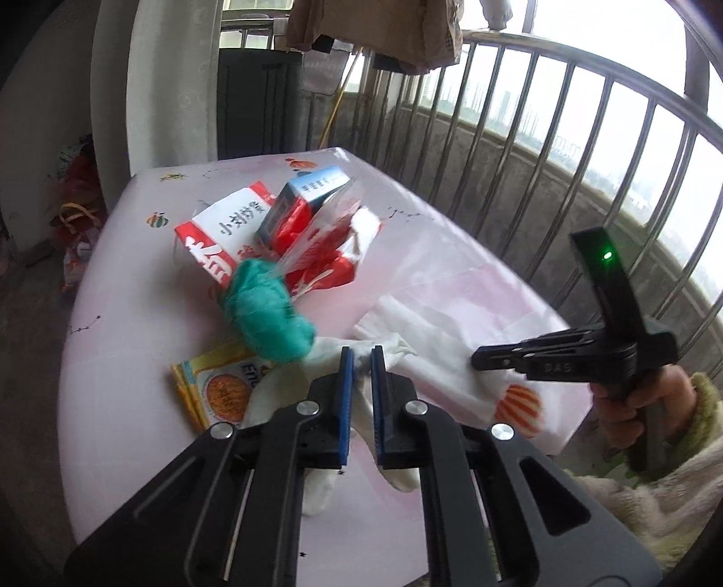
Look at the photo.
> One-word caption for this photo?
Clutter
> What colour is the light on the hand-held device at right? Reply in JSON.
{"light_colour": "green"}
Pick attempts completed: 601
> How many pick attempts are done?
601 pick attempts have been completed.
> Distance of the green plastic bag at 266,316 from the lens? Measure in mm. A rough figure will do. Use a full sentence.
The depth of the green plastic bag at 266,316 is 158 millimetres.
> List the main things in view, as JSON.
["table", "gripper", "hand", "hand-held black device", "crumpled teal bag", "yellow packet", "red and white packaging", "blue box", "white cloth", "metal railing"]
